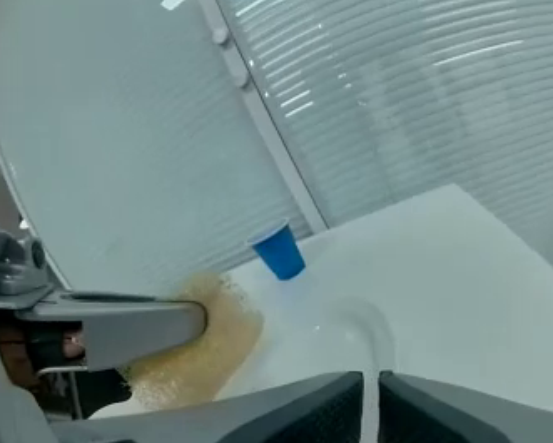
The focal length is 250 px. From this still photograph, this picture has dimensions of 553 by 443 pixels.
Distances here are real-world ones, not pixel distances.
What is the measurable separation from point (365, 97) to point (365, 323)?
40.8 centimetres

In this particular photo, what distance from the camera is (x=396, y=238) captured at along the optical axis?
0.306 m

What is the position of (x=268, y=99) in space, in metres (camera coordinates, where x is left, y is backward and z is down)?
(0.027, -0.496, -0.238)

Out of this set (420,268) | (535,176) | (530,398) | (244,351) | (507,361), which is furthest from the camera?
(535,176)

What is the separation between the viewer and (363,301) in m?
0.235

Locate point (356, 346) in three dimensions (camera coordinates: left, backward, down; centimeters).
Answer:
(-6.2, -18.9, 10.6)

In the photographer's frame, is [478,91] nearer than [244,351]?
No

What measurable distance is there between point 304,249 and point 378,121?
0.282m

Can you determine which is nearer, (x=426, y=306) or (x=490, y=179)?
(x=426, y=306)

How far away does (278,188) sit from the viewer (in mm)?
557

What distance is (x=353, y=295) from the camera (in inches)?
10.07

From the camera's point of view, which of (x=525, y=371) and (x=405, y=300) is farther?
(x=405, y=300)

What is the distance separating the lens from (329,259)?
36.2 cm

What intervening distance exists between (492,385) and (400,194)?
0.439 metres

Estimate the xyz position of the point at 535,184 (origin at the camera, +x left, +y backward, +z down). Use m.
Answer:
(-0.541, -0.351, -0.099)

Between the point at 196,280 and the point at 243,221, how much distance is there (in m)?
0.439

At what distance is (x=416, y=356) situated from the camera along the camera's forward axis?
0.469 ft

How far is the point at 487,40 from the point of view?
305 millimetres

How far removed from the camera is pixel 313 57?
17.31 inches

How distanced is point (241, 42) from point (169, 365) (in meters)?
0.530

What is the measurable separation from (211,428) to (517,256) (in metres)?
0.247

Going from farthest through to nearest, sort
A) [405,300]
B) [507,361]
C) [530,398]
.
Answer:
1. [405,300]
2. [507,361]
3. [530,398]

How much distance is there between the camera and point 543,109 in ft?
0.970
